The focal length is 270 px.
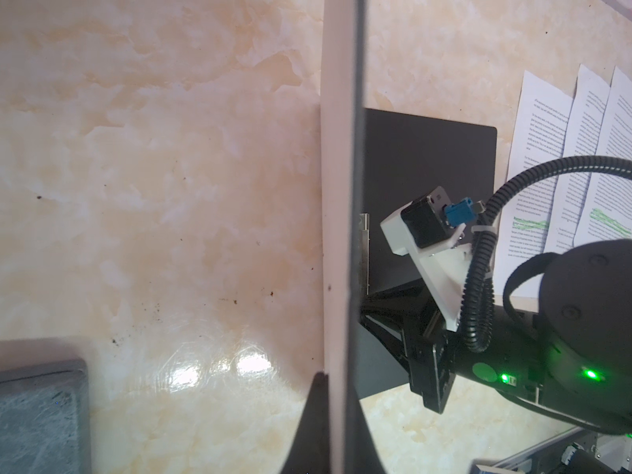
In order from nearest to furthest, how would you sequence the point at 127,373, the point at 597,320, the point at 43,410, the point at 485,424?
the point at 597,320 → the point at 43,410 → the point at 127,373 → the point at 485,424

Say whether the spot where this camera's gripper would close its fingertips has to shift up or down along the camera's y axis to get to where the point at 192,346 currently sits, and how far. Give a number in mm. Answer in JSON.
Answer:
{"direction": "down", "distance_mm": 40}

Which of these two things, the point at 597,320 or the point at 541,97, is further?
the point at 541,97

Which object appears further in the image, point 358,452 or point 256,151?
point 256,151

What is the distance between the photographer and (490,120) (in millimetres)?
338

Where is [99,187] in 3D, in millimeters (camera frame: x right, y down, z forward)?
(-164, -35, 211)

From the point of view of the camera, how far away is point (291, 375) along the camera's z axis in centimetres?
27.9

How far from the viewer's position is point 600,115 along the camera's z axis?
0.419m

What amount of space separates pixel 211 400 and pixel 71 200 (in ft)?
0.638

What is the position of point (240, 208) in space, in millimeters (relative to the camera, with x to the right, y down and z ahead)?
(-68, -24, 246)

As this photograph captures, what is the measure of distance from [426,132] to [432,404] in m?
0.261

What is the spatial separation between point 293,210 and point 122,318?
0.537 feet

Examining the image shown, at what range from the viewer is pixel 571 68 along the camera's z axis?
0.383m

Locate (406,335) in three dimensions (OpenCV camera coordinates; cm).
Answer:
(7.3, 7.4, 20.9)

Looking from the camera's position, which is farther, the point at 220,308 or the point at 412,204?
the point at 220,308

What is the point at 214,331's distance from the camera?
24.9cm

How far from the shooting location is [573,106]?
393mm

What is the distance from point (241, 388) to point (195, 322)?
7.8 centimetres

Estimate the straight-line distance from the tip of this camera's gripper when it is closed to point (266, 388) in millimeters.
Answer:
207

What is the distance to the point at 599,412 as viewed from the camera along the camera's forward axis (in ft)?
0.463

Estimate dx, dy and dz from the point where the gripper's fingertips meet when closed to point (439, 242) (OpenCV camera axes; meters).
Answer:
(0.083, -0.047, 0.090)

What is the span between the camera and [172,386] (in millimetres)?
243

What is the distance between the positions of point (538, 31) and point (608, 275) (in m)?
0.414

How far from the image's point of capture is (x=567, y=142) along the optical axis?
39.6 centimetres

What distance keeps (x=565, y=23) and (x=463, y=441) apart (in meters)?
0.596

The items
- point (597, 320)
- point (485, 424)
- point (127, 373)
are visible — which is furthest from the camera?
point (485, 424)

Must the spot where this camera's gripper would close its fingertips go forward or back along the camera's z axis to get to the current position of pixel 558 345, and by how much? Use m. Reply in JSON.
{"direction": "forward", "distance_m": 0.019}
